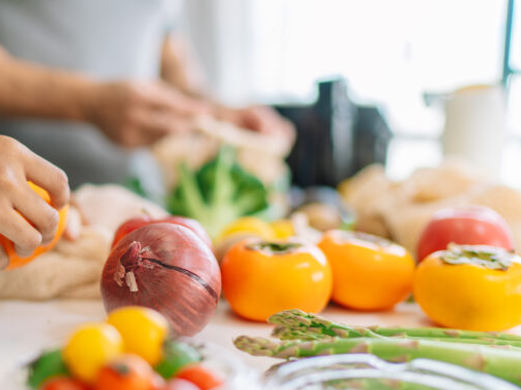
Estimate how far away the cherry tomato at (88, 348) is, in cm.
32.7
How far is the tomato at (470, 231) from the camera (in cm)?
57.0
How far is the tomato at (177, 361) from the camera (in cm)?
32.5
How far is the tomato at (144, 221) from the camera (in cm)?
56.5
